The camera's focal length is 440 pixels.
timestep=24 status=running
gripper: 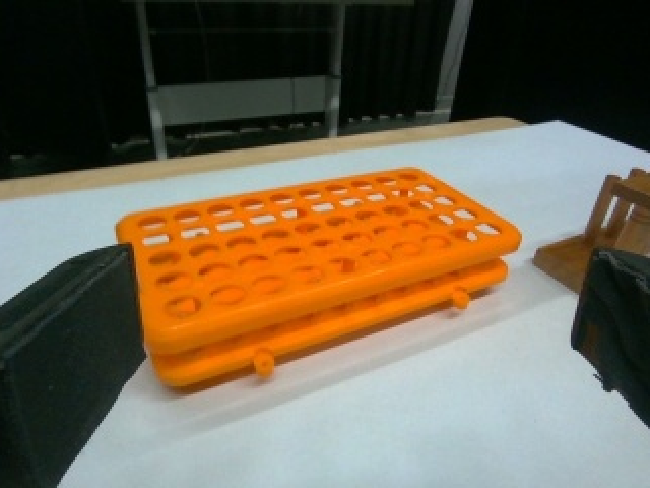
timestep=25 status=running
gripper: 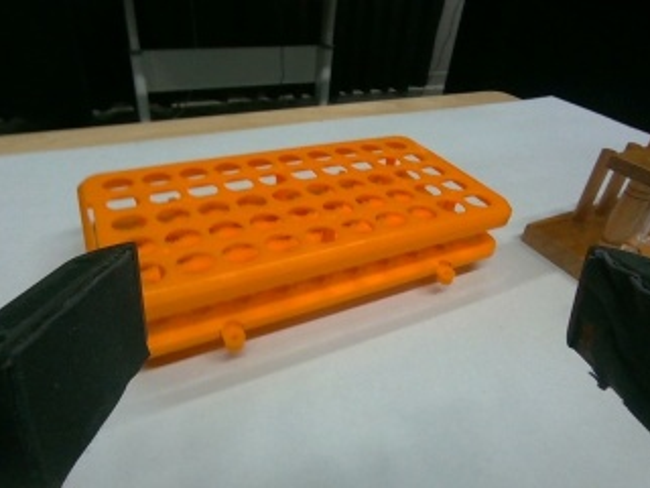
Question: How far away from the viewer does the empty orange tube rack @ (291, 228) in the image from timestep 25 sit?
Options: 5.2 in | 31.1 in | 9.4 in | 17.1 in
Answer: 9.4 in

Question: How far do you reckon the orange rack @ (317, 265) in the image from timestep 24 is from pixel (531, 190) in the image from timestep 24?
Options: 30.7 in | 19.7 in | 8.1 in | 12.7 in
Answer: 12.7 in

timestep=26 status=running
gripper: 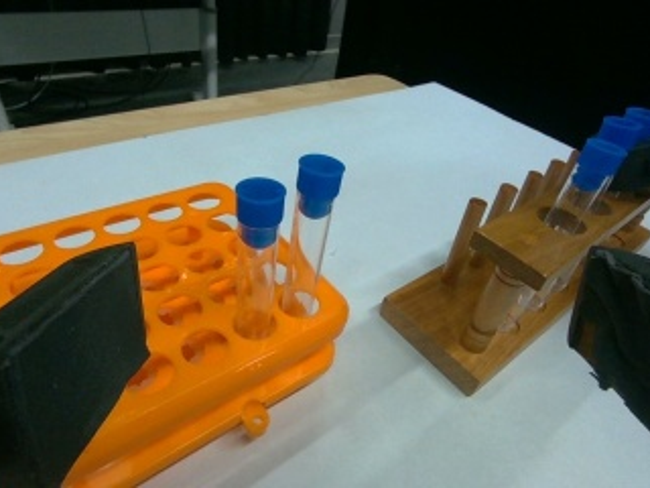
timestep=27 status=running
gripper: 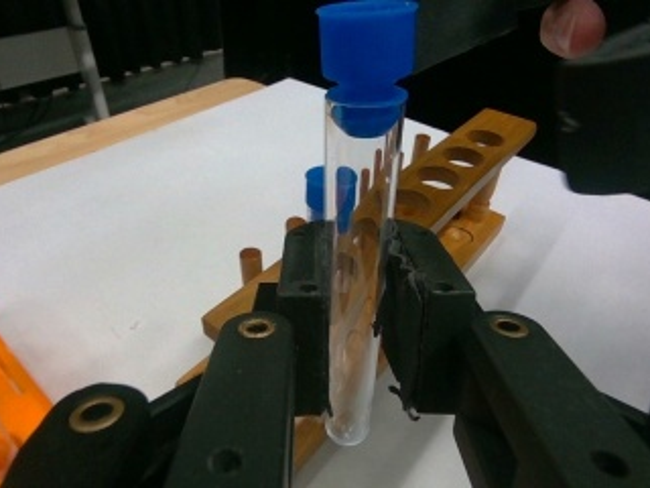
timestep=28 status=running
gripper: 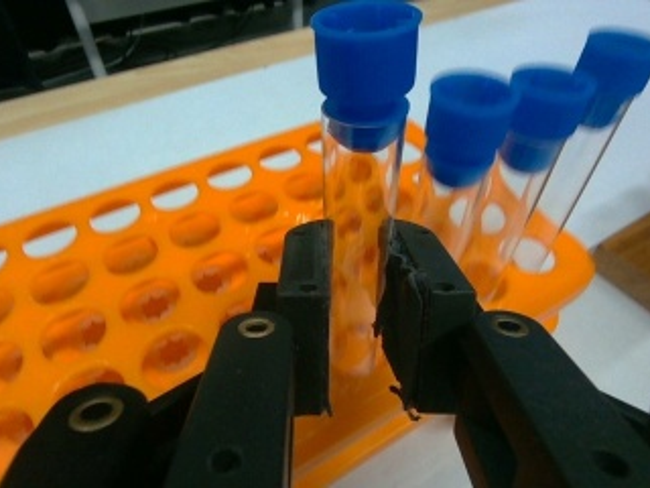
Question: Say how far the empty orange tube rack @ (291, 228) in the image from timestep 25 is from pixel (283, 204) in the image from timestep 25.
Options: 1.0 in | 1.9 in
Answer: 1.0 in

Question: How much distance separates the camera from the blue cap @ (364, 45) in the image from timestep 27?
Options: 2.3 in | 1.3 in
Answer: 2.3 in

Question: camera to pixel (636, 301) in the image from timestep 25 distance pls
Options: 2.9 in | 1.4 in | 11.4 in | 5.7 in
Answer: 2.9 in

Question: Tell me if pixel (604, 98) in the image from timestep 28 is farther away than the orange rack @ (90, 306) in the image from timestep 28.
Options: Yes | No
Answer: No

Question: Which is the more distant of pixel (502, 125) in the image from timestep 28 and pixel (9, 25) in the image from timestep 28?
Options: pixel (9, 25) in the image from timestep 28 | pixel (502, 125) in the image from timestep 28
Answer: pixel (9, 25) in the image from timestep 28

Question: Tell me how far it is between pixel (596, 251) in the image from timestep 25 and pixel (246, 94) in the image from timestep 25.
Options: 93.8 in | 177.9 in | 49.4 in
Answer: 93.8 in

